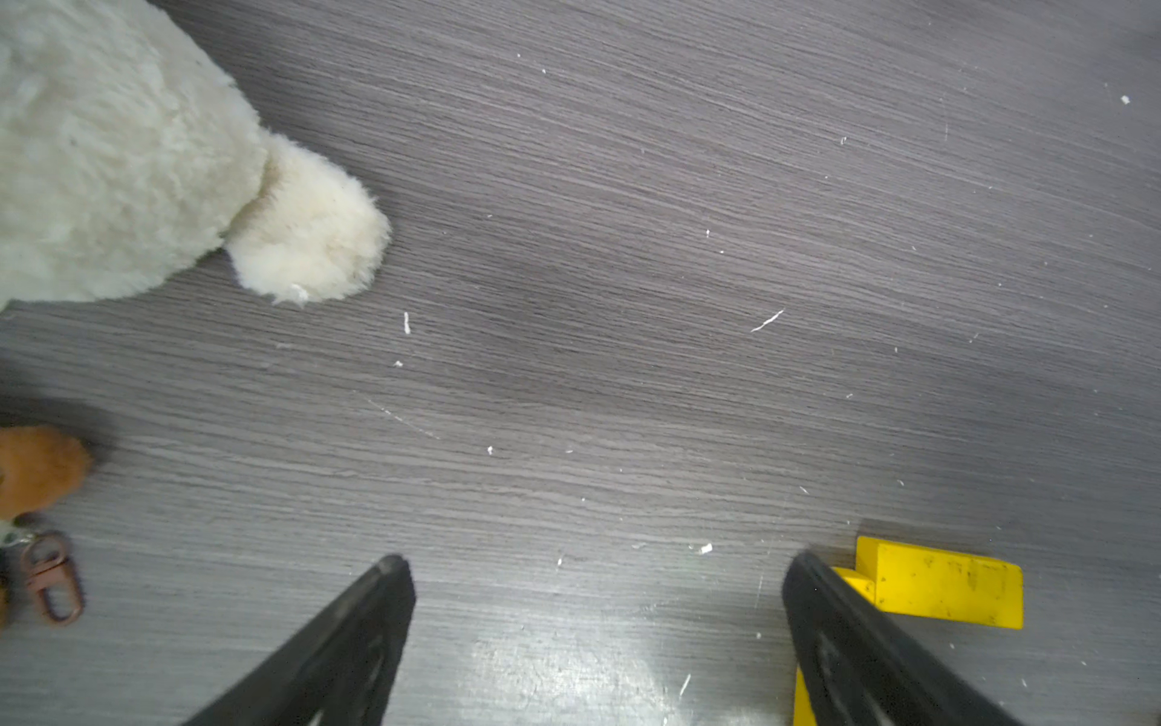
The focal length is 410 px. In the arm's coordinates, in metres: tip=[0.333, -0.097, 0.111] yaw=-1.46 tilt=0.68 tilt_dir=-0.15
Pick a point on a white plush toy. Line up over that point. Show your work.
White plush toy: at (147, 172)
Where the gripper would land: (545, 508)
Gap right in the picture ≈ -0.126 m
Gap up in the picture ≈ 0.104 m
Picture right, in the arm's axes = (cos(yaw), sin(yaw)) = (cos(-1.46), sin(-1.46)) = (0.111, -0.994)
Picture up, in the arm's axes = (-sin(yaw), cos(yaw)) = (0.994, 0.111)
Move = gap right * picture right + gap up * picture up = -0.126 * (0.111, -0.994) + 0.104 * (0.994, 0.111) = (0.089, 0.137) m
Goal = tip + move = (0.333, -0.097) + (0.089, 0.137) = (0.422, 0.040) m
Length of the move = sqrt(0.089^2 + 0.137^2) = 0.163 m
Lined up before moving (within 0.02 m)? 0.163 >= 0.02, so no
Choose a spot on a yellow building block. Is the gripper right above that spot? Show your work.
Yellow building block: at (929, 583)
Where the gripper would land: (545, 508)
Gap right in the picture ≈ 0.192 m
Gap up in the picture ≈ -0.038 m
Picture right, in the arm's axes = (cos(yaw), sin(yaw)) = (cos(-1.46), sin(-1.46)) = (0.111, -0.994)
Picture up, in the arm's axes = (-sin(yaw), cos(yaw)) = (0.994, 0.111)
Move = gap right * picture right + gap up * picture up = 0.192 * (0.111, -0.994) + (-0.038) * (0.994, 0.111) = (-0.016, -0.195) m
Goal = tip + move = (0.333, -0.097) + (-0.016, -0.195) = (0.317, -0.292) m
Length of the move = sqrt((-0.016)^2 + (-0.195)^2) = 0.196 m
Lined up (within 0.02 m)? 0.196 >= 0.02, so no
